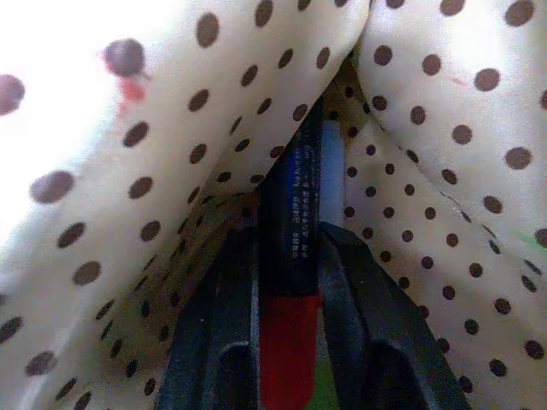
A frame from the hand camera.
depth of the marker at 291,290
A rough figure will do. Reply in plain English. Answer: The scene depth at the marker at 291,290 is 9cm.
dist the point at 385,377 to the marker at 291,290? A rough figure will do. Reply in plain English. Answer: The estimated distance from the marker at 291,290 to the point at 385,377 is 4cm.
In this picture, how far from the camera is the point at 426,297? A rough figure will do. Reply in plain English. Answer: The estimated depth of the point at 426,297 from the camera is 10cm.
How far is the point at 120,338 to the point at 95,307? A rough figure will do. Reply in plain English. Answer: The estimated distance from the point at 95,307 to the point at 120,338 is 2cm.
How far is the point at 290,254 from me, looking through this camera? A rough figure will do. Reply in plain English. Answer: From the viewpoint of this photo, the point at 290,254 is 9cm away.
